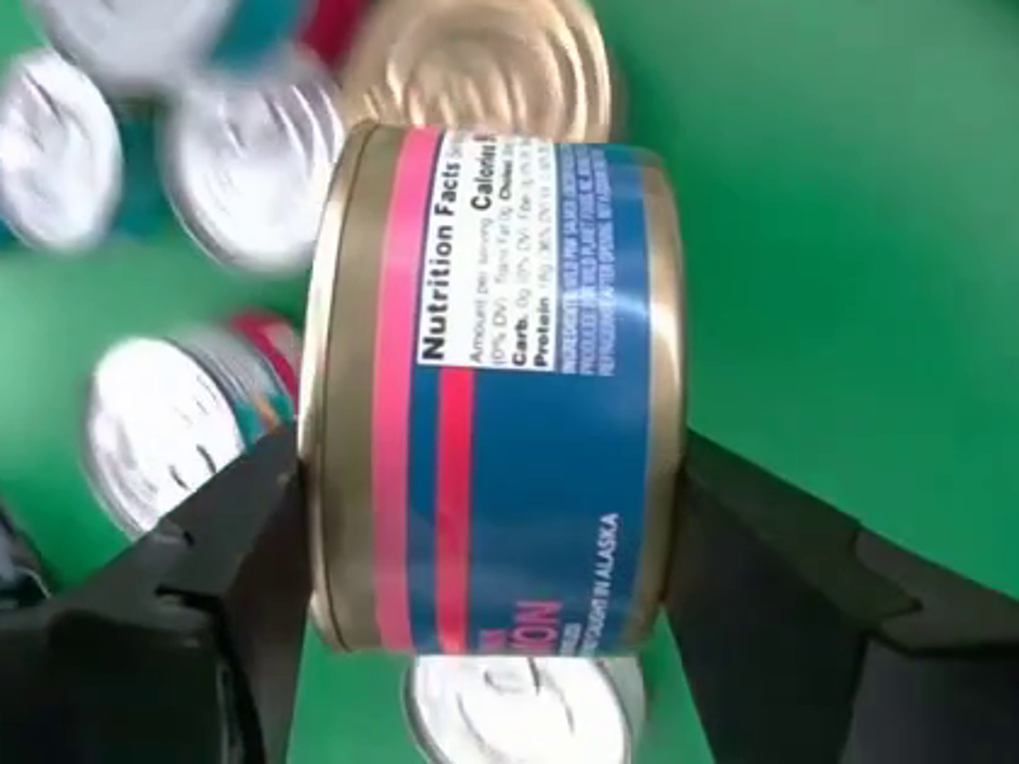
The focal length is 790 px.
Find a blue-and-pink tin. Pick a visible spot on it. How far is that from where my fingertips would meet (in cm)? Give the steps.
Where the fingertips would meet: at (482, 457), depth ≈ 10.9 cm
Blue-and-pink tin: at (498, 386), depth ≈ 8.9 cm
Forward = object depth - fingertip depth = 8.9 - 10.9 = -2.0 cm
Right of the fingertips ≈ 0.0 cm
Down from the fingertips ≈ -1.1 cm
Straight-line distance = sqrt(forward^2 + right^2 + down^2) = sqrt((-2.0)^2 + 0.0^2 + (-1.1)^2) = 2.3 cm
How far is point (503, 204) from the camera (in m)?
0.098
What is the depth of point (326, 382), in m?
0.091
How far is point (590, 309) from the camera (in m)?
0.092
